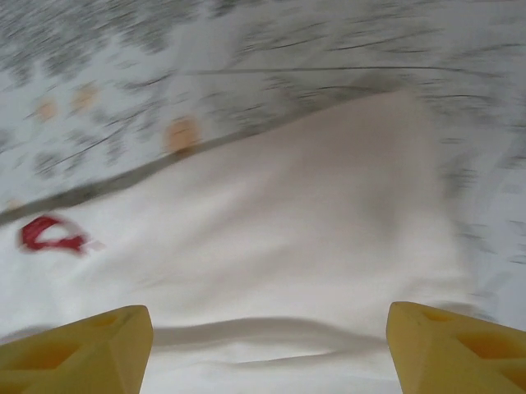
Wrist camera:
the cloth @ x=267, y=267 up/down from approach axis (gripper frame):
down: 4 cm
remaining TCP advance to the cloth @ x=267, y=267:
7 cm
